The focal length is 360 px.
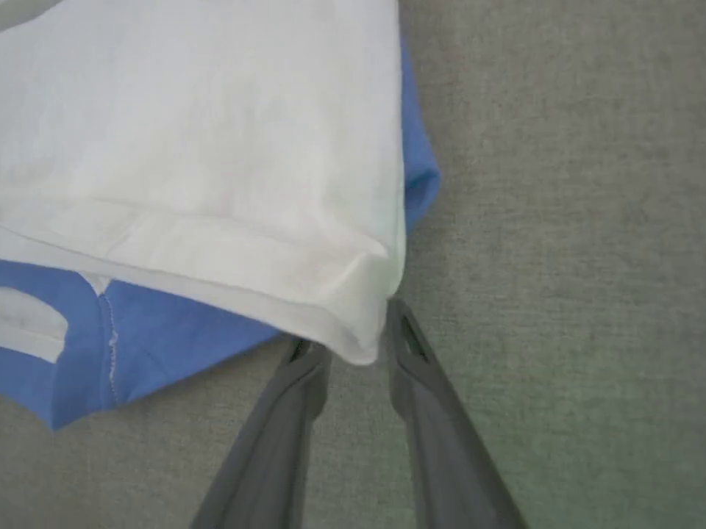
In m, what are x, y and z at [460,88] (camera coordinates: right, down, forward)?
(0.039, -0.065, 0.132)

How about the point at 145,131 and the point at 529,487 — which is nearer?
the point at 529,487

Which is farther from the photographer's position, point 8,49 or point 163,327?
point 8,49

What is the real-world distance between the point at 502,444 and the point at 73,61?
25.0 centimetres

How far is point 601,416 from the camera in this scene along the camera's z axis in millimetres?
96

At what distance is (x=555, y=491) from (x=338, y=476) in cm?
6.3

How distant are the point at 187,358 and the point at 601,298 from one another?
0.13 m

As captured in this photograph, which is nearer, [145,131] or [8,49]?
[145,131]

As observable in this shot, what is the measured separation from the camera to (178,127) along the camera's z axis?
0.476 feet

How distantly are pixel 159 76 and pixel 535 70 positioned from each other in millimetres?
151

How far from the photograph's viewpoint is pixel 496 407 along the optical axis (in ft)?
0.34

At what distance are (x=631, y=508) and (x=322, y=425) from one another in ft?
0.29

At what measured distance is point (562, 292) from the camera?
10.5 cm

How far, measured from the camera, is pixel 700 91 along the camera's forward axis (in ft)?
0.35

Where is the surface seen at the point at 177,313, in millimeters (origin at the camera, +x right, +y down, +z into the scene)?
(-62, 17, 129)

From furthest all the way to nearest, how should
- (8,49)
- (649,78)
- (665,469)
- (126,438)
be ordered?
(8,49) > (126,438) > (649,78) > (665,469)

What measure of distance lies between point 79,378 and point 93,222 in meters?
0.06

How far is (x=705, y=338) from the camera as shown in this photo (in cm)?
9.2

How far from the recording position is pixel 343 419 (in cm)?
11.7

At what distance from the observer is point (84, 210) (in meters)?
0.15

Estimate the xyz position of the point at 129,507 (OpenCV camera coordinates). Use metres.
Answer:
(-0.091, 0.099, 0.146)

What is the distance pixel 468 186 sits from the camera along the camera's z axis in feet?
0.40

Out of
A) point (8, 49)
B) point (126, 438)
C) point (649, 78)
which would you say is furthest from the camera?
point (8, 49)
